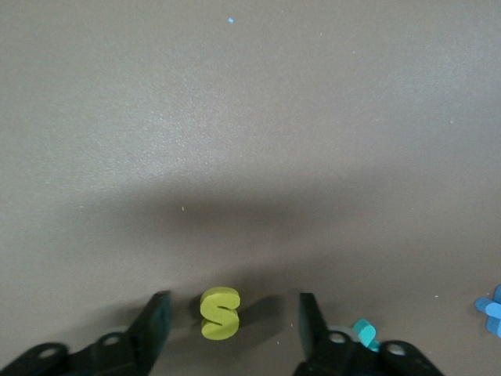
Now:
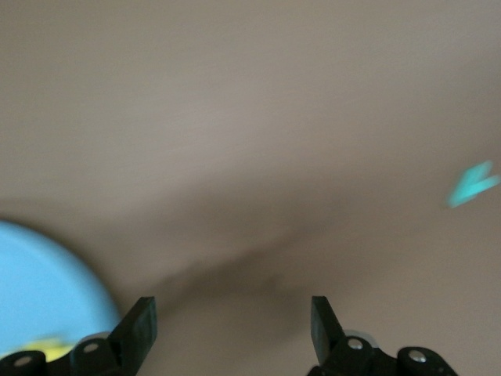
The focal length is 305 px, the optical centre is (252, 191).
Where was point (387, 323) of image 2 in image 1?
out of view
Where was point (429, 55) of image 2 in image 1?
[312, 155]
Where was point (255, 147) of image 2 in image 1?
[3, 270]
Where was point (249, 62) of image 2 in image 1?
[7, 134]
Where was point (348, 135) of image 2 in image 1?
[167, 263]
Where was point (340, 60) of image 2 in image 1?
[165, 148]
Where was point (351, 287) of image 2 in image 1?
out of view
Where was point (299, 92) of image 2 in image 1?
[90, 190]
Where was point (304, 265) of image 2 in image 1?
out of view
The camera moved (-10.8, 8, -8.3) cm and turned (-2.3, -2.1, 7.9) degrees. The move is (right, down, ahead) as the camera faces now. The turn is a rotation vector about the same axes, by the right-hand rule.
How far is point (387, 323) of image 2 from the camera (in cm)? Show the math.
In image 1: out of view, so can't triangulate
Estimated depth ~ 25.4 cm
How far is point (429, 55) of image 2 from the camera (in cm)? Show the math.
In image 1: (312, 155)
Lens distortion: small
Corrected for the turn = (312, 155) rotated by (2.3, 2.1, -7.9) degrees = (318, 133)
Disparity in x = 318 - 429 = -111 px
Pixels from centre = 318 - 252 = 66 px
Depth = (focal length * move right - pixels from centre * move ahead) / disparity = (305 * (-10.8) - 66 * (-8.3)) / (-111) = (-3294 - (-547.8)) / (-111) = -2746.2 / (-111) = 24.7 cm
